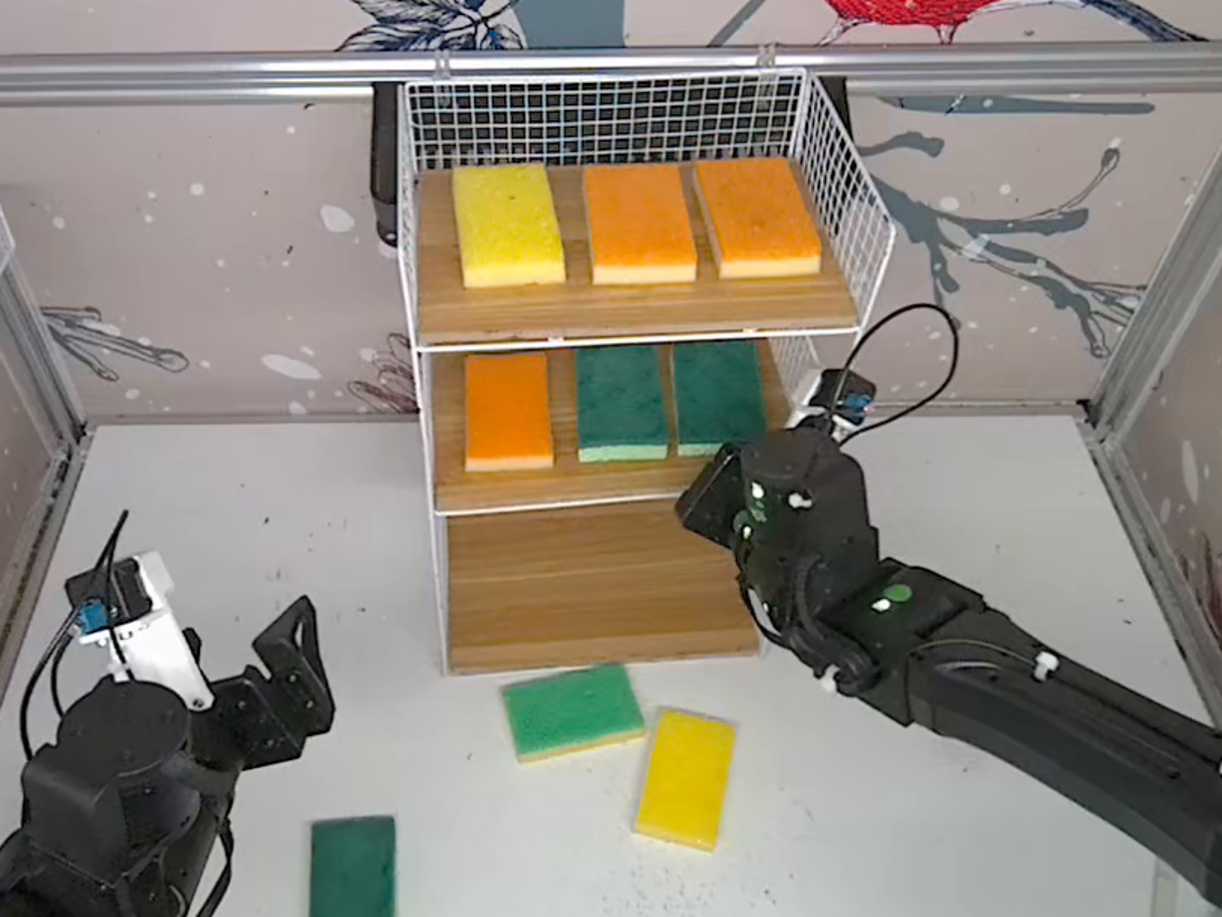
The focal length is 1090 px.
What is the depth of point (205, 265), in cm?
112.3
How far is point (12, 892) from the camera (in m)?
0.51
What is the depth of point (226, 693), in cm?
58.9
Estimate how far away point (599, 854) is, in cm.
91.6
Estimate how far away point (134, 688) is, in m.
0.51
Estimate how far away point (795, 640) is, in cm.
63.6
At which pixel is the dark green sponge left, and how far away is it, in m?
(351, 866), 0.887 m
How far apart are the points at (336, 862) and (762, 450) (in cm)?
49.8
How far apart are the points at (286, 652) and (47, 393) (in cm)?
75.4
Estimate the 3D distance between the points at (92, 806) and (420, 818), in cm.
50.0
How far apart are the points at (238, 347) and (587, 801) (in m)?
0.63
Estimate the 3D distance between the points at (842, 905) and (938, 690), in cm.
38.3
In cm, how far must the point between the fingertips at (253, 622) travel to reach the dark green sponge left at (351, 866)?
29.3
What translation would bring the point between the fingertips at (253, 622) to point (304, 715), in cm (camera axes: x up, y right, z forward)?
-4.6, 4.7, -6.8
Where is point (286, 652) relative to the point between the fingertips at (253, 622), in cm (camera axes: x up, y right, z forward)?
-0.8, 4.1, -8.7
